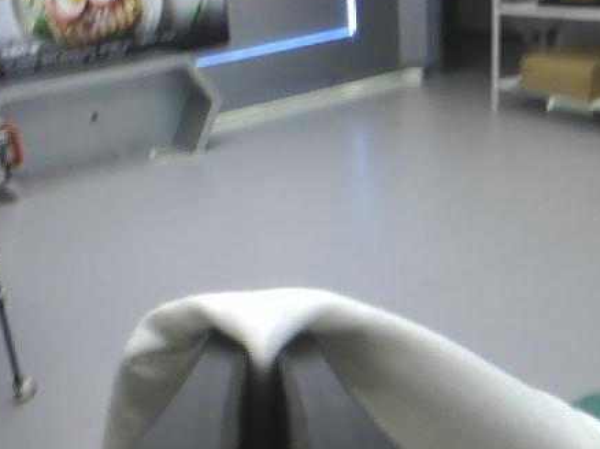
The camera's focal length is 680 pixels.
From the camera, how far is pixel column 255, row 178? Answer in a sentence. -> The camera is separated from pixel column 255, row 178 by 449.8 cm.
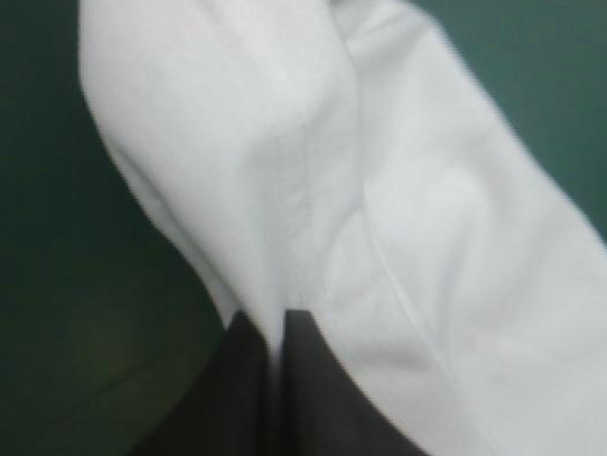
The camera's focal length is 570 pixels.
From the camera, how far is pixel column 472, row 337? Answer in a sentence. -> The camera is separated from pixel column 472, row 337 by 16.8 cm.
